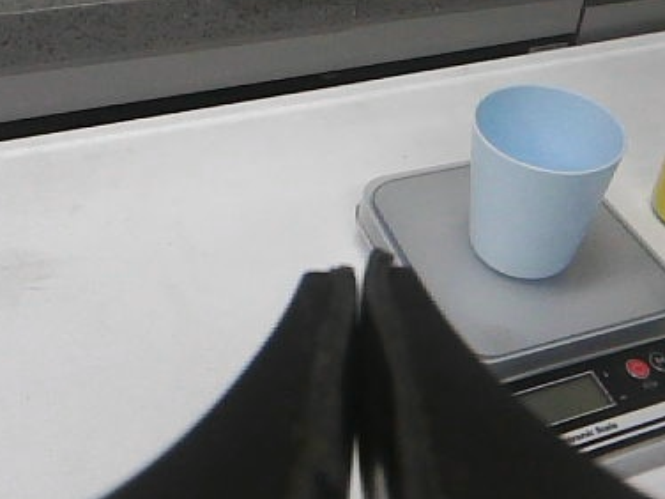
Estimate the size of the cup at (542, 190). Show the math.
Actual size ≈ 9.8 cm
Edge pixels: (535, 278), (552, 89)
Apparent size = sqrt((552 - 535)^2 + (278 - 89)^2) = 190 px
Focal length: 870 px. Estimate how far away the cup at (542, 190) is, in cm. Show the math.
Distance from the camera = focal length * actual size / apparent size = 870 * 9.8 / 190 = 44.9 cm
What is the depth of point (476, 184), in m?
0.441
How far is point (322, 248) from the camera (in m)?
0.521
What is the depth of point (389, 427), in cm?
8.8
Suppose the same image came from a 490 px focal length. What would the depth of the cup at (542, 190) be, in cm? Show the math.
Distance from the camera = focal length * actual size / apparent size = 490 * 9.8 / 190 = 25.3 cm
